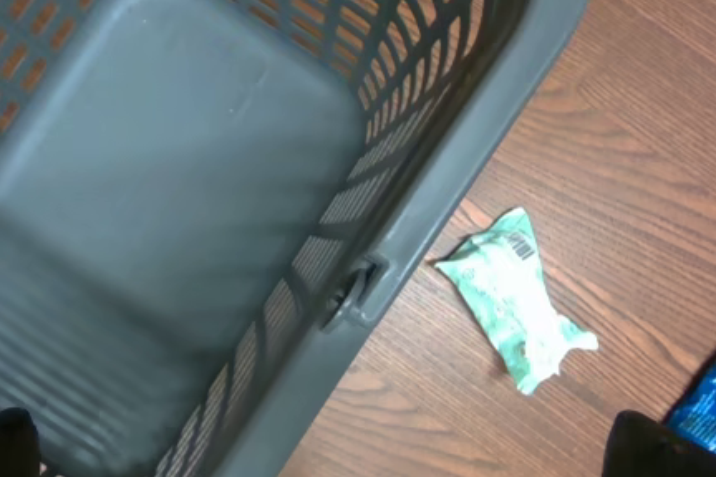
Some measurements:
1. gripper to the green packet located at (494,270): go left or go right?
right
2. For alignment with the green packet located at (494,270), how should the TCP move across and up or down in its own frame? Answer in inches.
right by 5.8 in, down by 5.3 in
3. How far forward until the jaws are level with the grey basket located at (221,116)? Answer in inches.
13.8 in
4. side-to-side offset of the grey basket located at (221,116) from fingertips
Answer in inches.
left by 2.9 in
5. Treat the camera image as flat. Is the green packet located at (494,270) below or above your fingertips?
above
